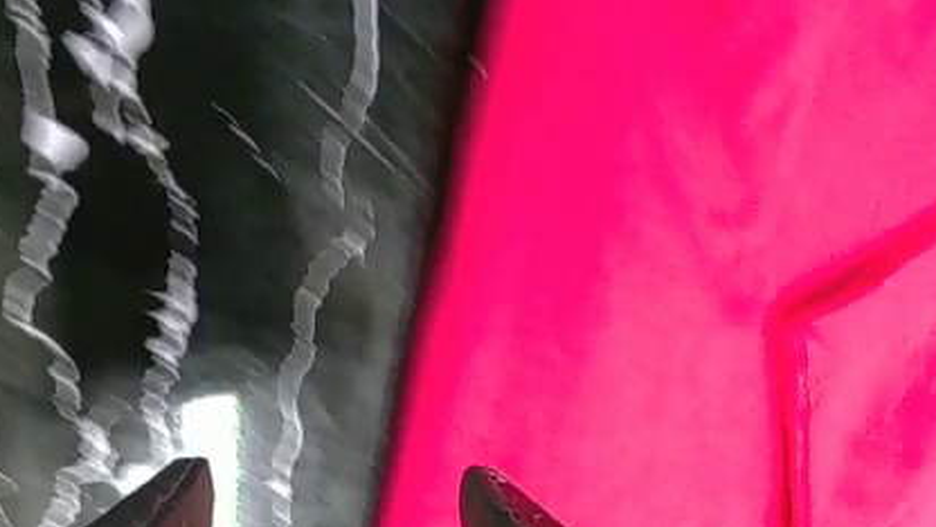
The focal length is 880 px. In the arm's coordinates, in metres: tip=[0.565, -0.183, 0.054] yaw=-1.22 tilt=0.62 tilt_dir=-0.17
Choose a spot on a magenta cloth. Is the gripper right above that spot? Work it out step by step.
Magenta cloth: pixel (745, 302)
Spot straight below the gripper: (281, 406)
Offset right in the picture ~ 0.111 m
Offset up in the picture ~ 0.015 m
Picture right, in the arm's axes = (cos(yaw), sin(yaw)) = (cos(-1.22), sin(-1.22)) = (0.344, -0.939)
Picture up, in the arm's axes = (-sin(yaw), cos(yaw)) = (0.939, 0.344)
Move = offset right * picture right + offset up * picture up = 0.111 * (0.344, -0.939) + 0.015 * (0.939, 0.344) = (0.052, -0.099) m
New position = tip + move = (0.565, -0.183) + (0.052, -0.099) = (0.617, -0.282) m
Length of the move = sqrt(0.052**2 + (-0.099)**2) = 0.112 m
Lined up (within 0.02 m)? 0.112 >= 0.02, so no
